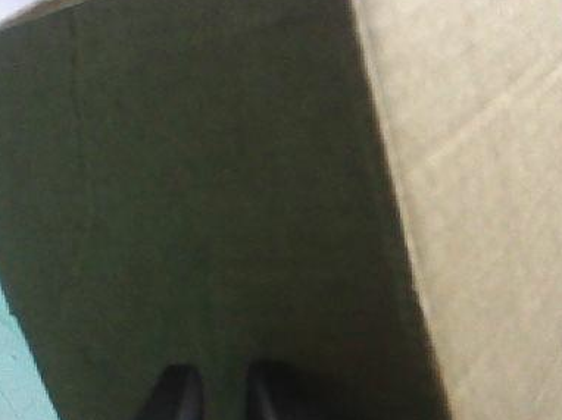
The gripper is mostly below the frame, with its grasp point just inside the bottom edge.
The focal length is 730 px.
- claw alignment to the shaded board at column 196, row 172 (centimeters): left by 0.5 and up by 4.1
